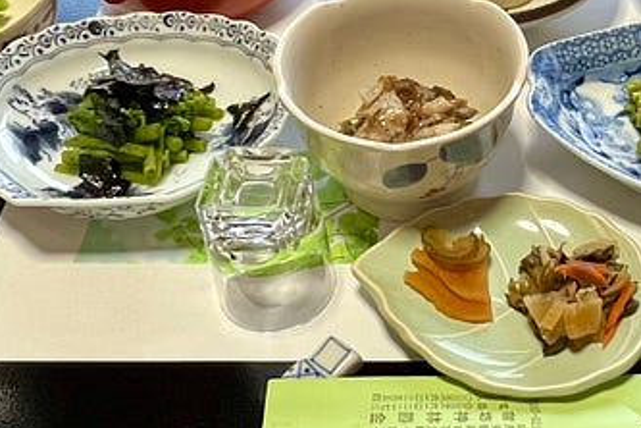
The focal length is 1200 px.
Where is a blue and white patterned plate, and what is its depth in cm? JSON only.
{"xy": [62, 70], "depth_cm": 57.6}
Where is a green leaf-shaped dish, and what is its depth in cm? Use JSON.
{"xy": [511, 330], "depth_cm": 47.7}
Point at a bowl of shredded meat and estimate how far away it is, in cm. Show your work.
Position in the image: (403, 91)
Edges: (278, 95), (522, 85)
Size in the image = √((522 - 278)² + (95 - 85)²) = 244 px
Real size ≈ 11.0 cm
Depth = focal length × real size / size in the image = 1200 × 11.0 / 244 = 54.1 cm
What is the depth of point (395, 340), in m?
0.486
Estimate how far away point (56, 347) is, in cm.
48.3
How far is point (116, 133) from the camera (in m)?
0.533
